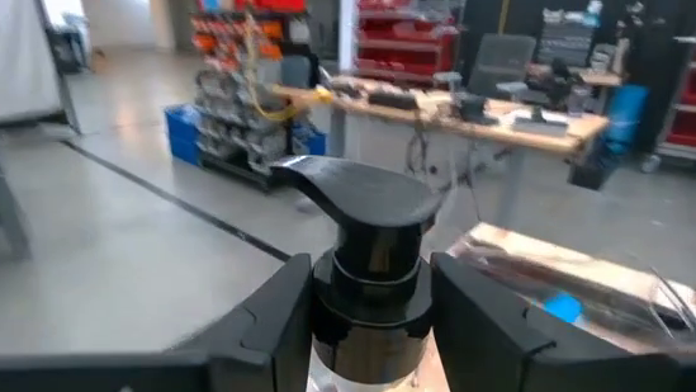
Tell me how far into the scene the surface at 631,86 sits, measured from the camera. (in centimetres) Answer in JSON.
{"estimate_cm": 358}
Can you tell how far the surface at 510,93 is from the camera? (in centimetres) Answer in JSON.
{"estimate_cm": 289}
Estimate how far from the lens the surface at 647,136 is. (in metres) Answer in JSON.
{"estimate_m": 3.69}
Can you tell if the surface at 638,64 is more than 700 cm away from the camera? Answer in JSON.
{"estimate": false}
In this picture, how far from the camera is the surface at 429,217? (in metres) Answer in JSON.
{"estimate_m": 0.08}
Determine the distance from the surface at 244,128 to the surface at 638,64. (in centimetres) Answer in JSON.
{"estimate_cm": 339}
